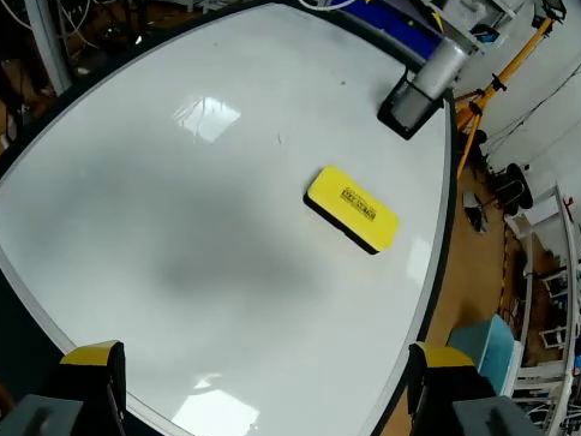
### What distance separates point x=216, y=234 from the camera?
241 millimetres, roughly.

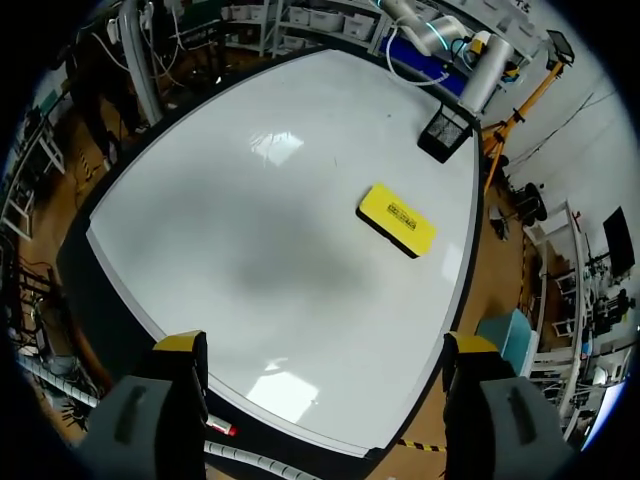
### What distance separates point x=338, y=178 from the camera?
296 millimetres, roughly.

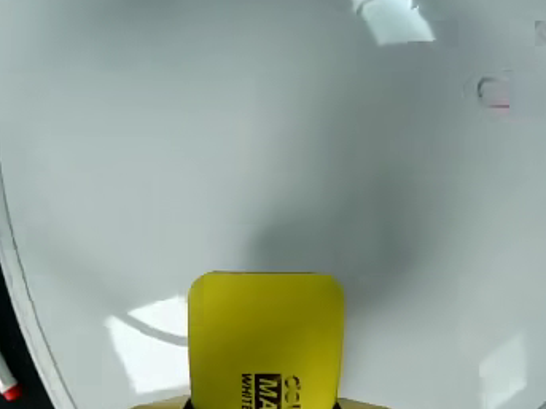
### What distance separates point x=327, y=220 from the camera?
182 millimetres, roughly.

